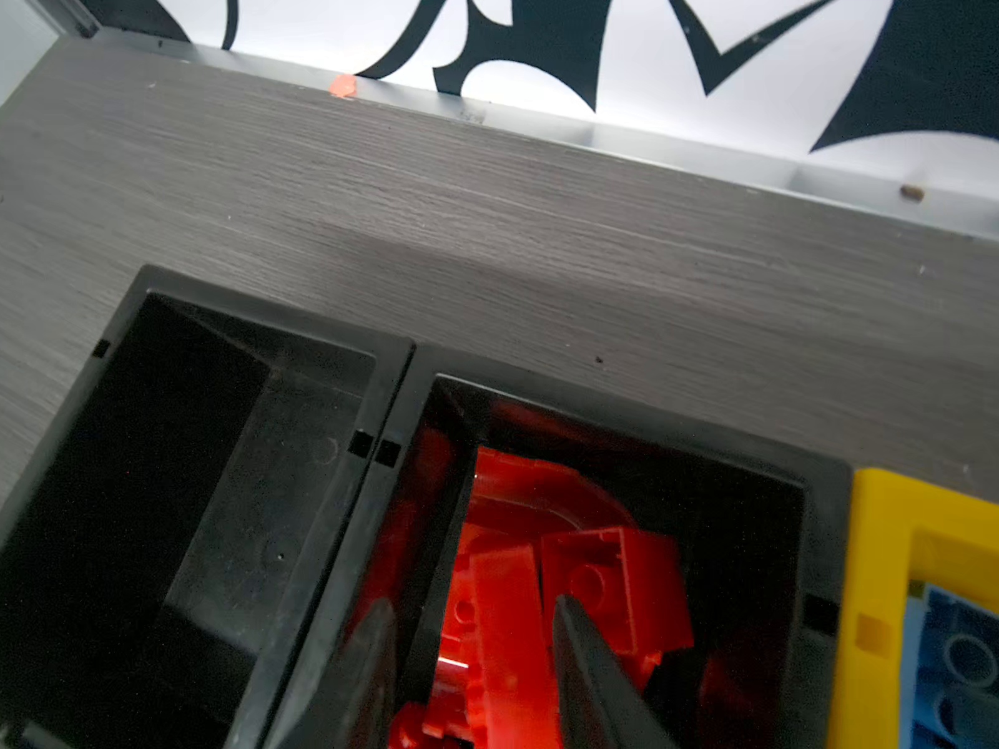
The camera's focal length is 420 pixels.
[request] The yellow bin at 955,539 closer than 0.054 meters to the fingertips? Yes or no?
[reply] no
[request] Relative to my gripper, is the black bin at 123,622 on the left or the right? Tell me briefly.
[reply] Relative to the end effector, the black bin at 123,622 falls on the left.
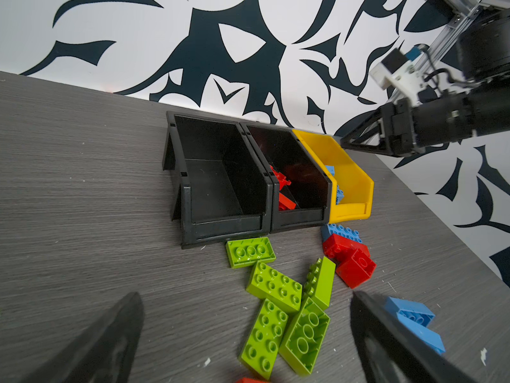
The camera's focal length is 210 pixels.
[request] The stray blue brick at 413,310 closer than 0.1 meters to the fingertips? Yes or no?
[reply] no
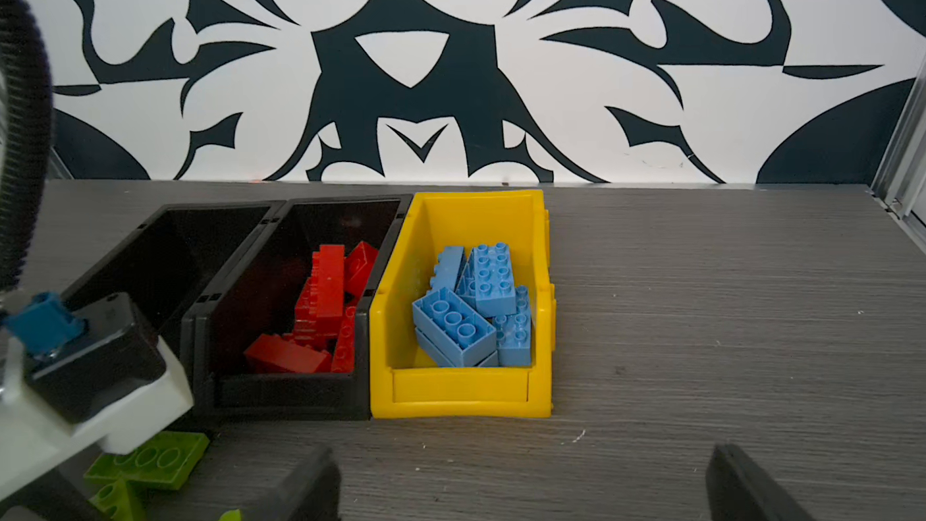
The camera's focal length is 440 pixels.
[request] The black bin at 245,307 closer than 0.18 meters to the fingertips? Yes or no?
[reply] no
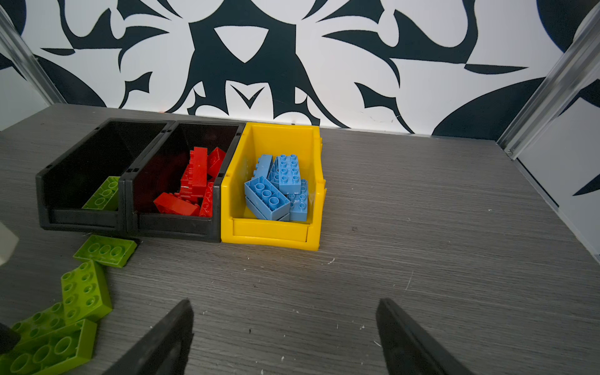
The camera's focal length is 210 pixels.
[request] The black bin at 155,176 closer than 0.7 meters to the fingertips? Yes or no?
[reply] yes
